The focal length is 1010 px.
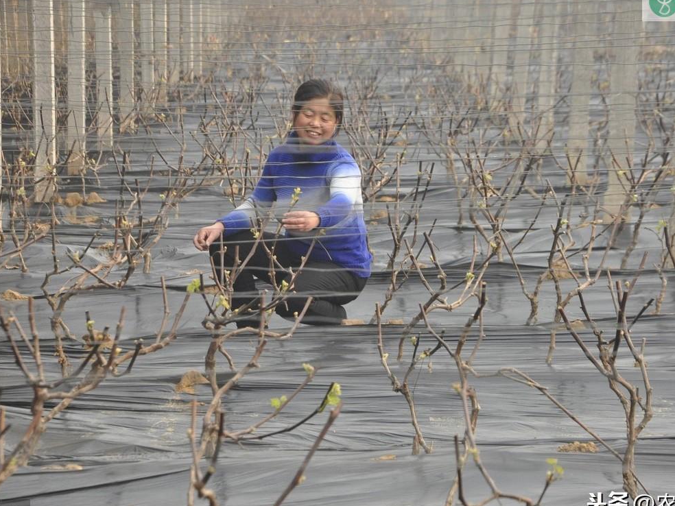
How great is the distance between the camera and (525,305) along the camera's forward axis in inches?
145

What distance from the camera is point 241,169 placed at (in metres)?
4.87

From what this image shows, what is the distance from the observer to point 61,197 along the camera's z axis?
17.5 ft

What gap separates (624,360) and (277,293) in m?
1.10

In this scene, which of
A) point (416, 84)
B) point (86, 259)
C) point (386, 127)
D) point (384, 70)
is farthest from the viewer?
point (384, 70)

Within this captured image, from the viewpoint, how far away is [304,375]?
2930 mm

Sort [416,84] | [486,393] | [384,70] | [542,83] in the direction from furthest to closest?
[384,70]
[416,84]
[542,83]
[486,393]

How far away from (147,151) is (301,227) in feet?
9.73

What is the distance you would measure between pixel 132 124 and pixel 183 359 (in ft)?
12.1

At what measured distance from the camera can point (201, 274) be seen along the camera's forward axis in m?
2.06

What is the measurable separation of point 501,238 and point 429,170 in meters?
3.30

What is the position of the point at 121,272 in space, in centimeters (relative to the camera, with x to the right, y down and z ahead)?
(-87, 8, 408)

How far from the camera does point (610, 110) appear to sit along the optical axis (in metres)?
4.53

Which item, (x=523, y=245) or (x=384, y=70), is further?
(x=384, y=70)

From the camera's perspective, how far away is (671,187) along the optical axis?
372cm

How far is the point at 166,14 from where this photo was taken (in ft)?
25.8

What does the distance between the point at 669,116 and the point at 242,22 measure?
326 inches

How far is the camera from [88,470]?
221cm

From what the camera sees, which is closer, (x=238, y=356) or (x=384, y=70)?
(x=238, y=356)

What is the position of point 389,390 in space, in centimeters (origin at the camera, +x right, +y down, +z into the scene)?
(14, 38, 275)

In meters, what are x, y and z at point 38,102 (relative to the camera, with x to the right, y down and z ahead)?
(-1.49, -0.75, 5.05)

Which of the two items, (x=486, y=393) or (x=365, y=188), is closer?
(x=486, y=393)

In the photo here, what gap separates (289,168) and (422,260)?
4.08ft
